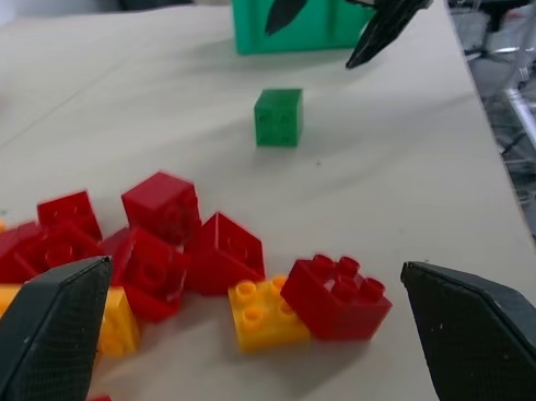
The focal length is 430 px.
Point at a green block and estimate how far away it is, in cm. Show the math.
Position in the image: (279, 106)
Edges: (278, 90), (278, 145)
Apparent size = 145 - 90 = 55 px
True size ≈ 4.4 cm
Distance from the camera = focal length · true size / apparent size = 430 · 4.4 / 55 = 34.4 cm
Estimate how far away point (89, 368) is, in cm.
8.6
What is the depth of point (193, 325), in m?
0.203
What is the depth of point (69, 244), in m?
0.214
